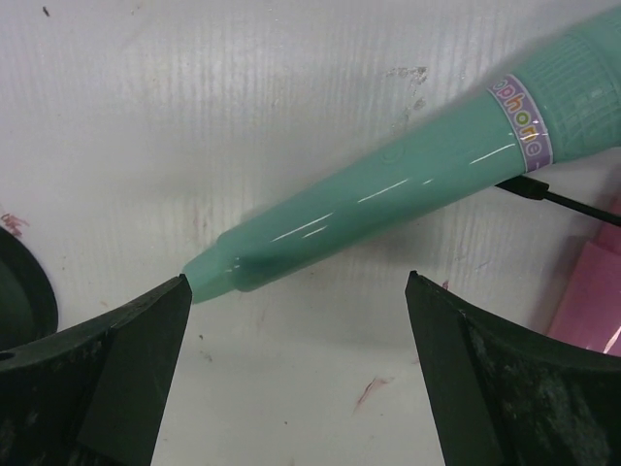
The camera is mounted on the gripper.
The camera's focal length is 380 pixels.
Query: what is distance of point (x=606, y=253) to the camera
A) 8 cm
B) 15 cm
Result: B
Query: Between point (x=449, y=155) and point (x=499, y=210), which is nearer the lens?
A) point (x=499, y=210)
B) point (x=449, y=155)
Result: B
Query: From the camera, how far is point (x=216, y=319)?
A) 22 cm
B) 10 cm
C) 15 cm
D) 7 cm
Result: A
